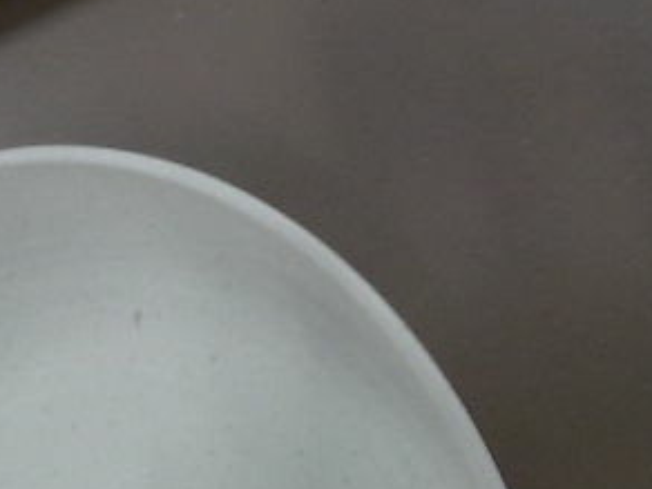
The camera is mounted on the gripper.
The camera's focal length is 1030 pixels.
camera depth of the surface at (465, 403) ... 227 mm
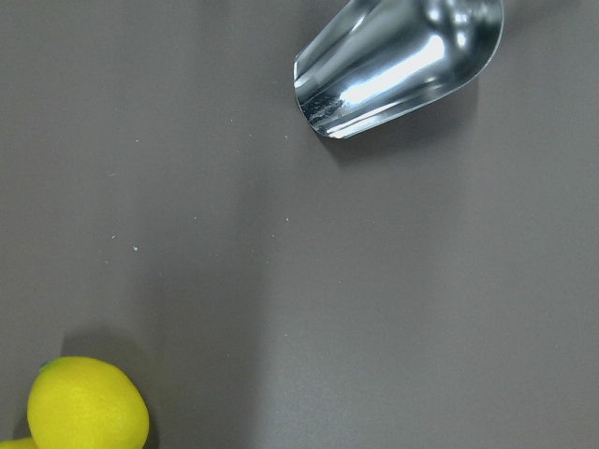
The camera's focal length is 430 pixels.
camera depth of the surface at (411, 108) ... 303 mm
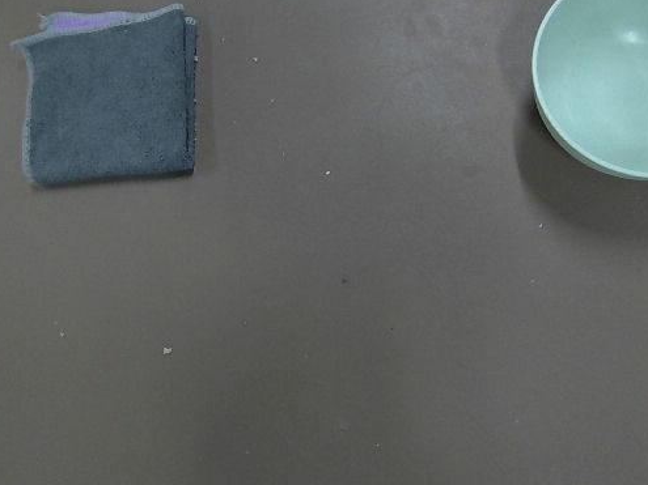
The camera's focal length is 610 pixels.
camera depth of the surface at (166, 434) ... 404 mm
